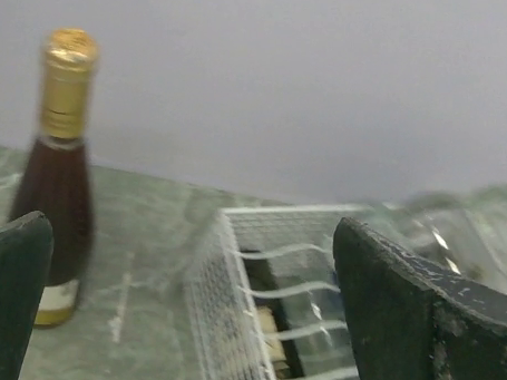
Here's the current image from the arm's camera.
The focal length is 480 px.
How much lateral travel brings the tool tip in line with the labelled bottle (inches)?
left: 4
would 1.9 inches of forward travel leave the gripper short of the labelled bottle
yes
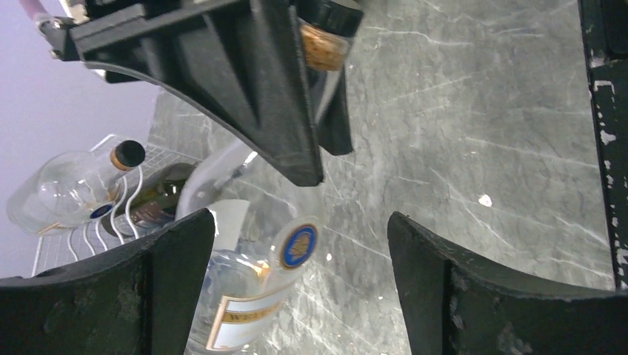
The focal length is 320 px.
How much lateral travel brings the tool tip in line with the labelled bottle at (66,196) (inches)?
left: 13
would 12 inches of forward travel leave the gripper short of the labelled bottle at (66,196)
no
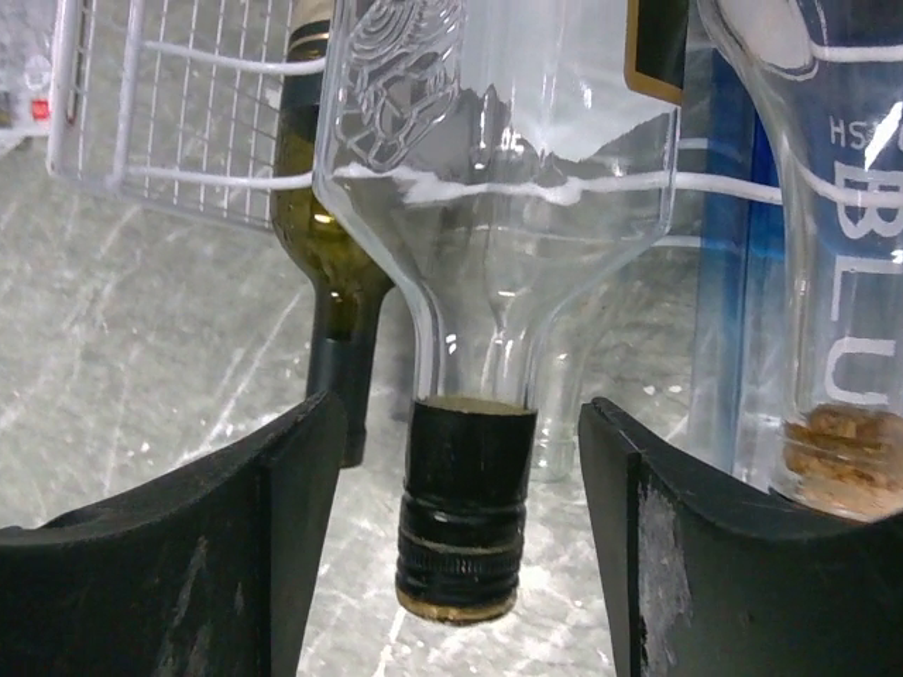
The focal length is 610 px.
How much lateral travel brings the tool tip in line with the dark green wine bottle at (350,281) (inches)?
left: 2
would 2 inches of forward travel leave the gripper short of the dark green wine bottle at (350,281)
yes
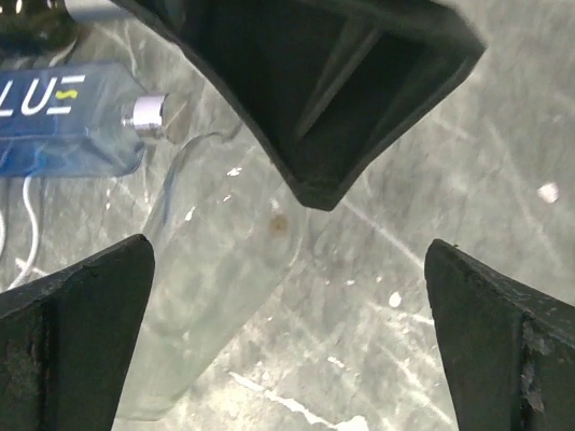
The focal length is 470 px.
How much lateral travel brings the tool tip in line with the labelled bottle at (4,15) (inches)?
left: 9
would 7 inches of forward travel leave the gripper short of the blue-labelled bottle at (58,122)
no
